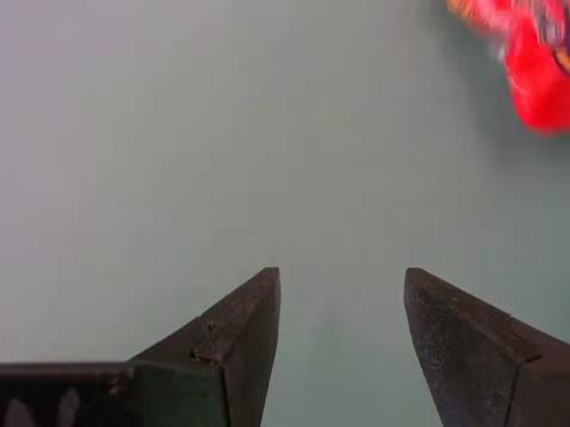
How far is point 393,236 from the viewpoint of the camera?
0.182 meters

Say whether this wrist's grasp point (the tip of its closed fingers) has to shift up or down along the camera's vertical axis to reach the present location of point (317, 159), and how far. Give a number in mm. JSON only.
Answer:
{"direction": "up", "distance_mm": 48}

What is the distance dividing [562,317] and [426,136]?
4.21 inches

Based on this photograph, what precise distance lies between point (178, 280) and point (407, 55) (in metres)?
0.175

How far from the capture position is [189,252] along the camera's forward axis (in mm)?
183

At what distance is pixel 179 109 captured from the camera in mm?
210

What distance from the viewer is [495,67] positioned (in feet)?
0.699

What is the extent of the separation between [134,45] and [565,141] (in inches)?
9.62

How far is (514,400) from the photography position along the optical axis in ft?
0.184

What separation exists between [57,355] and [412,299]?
155 mm

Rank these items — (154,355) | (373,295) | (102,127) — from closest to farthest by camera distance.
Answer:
(154,355)
(373,295)
(102,127)

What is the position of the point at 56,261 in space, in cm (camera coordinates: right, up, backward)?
(-10.6, -2.2, -18.4)

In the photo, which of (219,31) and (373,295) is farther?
(219,31)

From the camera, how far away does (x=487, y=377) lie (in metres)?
0.063

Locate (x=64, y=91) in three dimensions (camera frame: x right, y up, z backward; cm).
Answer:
(-11.9, 6.6, -21.6)

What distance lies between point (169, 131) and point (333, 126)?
86 millimetres

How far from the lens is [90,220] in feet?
0.626

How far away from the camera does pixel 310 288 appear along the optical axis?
175 millimetres

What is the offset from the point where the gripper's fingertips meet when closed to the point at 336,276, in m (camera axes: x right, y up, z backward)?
(0.007, -0.009, -0.068)

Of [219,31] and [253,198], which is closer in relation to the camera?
[253,198]

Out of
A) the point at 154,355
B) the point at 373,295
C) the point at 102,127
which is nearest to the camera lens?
the point at 154,355

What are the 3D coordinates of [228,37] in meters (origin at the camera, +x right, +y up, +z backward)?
(-0.032, 0.102, -0.226)

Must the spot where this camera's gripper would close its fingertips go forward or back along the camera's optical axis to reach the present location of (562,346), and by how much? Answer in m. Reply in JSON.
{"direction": "back", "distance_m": 0.048}

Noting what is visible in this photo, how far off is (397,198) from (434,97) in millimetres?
65

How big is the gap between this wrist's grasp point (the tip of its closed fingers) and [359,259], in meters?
0.072

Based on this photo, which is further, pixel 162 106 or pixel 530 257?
pixel 162 106

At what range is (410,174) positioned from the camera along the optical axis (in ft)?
0.630
